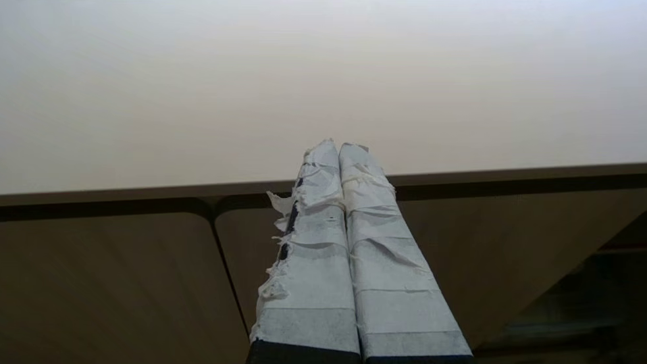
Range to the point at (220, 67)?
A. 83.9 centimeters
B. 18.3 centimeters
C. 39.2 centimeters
C

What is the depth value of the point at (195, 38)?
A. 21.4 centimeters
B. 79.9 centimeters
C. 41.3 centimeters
C

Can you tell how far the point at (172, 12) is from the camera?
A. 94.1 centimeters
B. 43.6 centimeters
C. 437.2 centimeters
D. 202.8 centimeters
B

